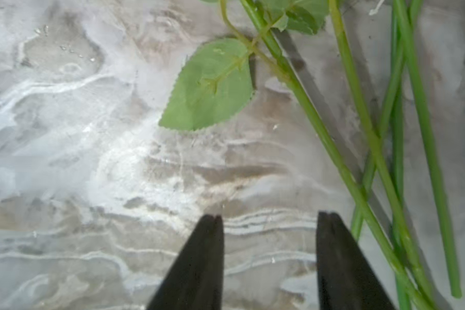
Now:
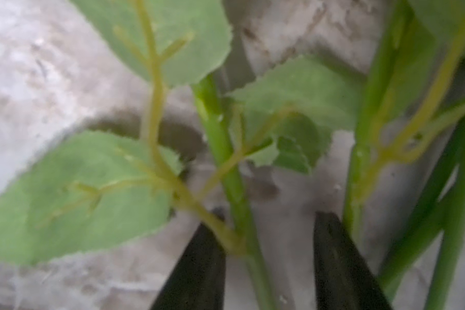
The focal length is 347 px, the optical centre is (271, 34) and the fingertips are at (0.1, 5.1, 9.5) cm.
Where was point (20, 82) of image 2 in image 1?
[162, 32]
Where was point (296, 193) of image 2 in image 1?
[315, 61]
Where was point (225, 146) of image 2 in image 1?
[262, 21]
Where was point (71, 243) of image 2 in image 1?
[209, 115]
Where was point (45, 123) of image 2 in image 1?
[177, 50]
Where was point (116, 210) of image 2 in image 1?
[226, 92]
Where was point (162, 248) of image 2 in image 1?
[249, 113]
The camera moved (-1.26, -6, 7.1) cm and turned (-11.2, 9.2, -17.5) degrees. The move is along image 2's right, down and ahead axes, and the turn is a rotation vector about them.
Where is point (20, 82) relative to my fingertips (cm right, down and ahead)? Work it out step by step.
In image 1: (162, 32)
Lens distortion: small
With the camera's turn undone = (162, 32) rotated by (11.2, -9.2, 17.5) degrees = (110, -84)
Parallax in y = -84 - 82 = -166 px
Pixels from centre = -84 - 34 = -118 px
Depth = (focal length * move down - pixels from centre * move ahead) / parallax = (347 * (-6) - (-118) * 7.1) / (-166) = (-2082 - (-837.8)) / (-166) = -1244.2 / (-166) = 7.5 cm
Right of the camera = (x - centre x) * depth / focal length = (20 - 271) * 7.5 / 347 = -5.4 cm
Down from the camera = (y - centre y) * depth / focal length = (82 - 34) * 7.5 / 347 = 1.0 cm
From the fingertips = (right, down, depth) - fingertips = (-5.4, 1.0, 7.5) - (0.1, 5.1, 9.5) = (-5.5, -4.1, -2.0) cm
Between the fingers? no
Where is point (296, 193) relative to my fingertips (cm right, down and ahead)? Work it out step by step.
In image 1: (315, 61)
Lens distortion: small
With the camera's turn undone = (315, 61) rotated by (11.2, -9.2, 17.5) degrees = (260, -3)
Parallax in y = -3 - 193 = -196 px
Pixels from centre = -3 - 34 = -37 px
Depth = (focal length * move down - pixels from centre * move ahead) / parallax = (347 * (-6) - (-37) * 7.1) / (-196) = (-2082 - (-262.7)) / (-196) = -1819.3 / (-196) = 9.3 cm
Right of the camera ~ 0.7 cm
Down from the camera ~ 4.0 cm
From the fingertips = (right, down, depth) - fingertips = (0.7, 4.0, 9.3) - (0.1, 5.1, 9.5) = (0.6, -1.1, -0.2) cm
Between the fingers? maybe
